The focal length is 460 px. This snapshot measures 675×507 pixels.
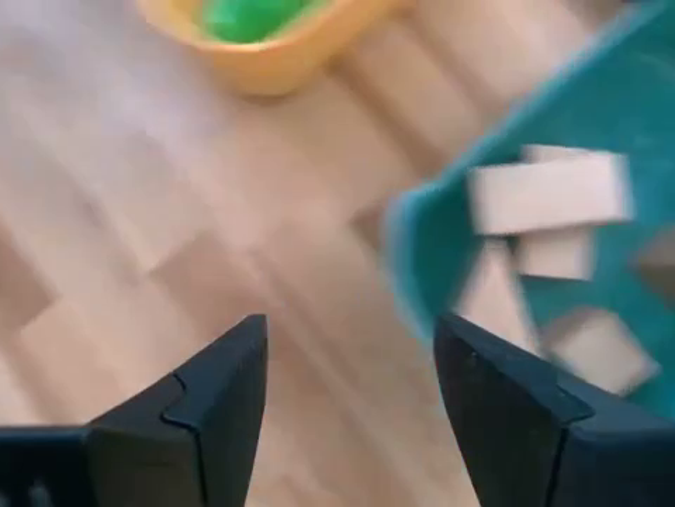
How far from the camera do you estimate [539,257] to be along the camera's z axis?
212 mm

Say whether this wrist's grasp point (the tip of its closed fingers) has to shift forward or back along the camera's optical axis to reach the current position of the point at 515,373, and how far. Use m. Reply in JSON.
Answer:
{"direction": "back", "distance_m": 0.035}

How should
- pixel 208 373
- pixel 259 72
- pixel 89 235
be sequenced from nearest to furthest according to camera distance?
1. pixel 208 373
2. pixel 259 72
3. pixel 89 235

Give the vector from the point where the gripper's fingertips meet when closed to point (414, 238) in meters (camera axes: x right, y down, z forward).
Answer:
(0.032, -0.026, 0.114)

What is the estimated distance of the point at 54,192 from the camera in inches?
8.82

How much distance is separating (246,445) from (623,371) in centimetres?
19.2

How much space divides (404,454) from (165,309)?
139mm

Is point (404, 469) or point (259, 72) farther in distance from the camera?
point (404, 469)

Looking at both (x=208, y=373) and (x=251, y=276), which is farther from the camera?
(x=251, y=276)

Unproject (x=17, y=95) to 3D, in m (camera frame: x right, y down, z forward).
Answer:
(-0.168, -0.083, 0.227)

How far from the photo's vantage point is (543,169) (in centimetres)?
20.2

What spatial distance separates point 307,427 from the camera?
22.3cm

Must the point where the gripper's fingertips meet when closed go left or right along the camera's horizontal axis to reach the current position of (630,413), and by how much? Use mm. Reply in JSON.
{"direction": "right", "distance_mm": 35}

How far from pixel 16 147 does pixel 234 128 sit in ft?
0.38

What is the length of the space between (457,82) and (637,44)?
0.08 metres

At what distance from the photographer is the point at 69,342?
0.722ft

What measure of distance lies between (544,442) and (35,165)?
0.837ft

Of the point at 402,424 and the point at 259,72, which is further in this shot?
the point at 402,424

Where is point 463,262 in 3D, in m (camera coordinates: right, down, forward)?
(0.062, 0.005, 0.228)

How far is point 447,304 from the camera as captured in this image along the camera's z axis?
8.90 inches

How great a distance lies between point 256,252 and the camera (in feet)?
0.74

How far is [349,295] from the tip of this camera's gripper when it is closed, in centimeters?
11.9

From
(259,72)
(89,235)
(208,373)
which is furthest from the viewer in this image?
(89,235)

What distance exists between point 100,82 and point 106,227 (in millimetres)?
77

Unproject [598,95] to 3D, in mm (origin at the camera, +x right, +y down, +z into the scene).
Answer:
(128, -78, 230)

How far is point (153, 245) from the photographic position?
22.5 centimetres

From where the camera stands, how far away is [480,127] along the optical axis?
0.23 metres
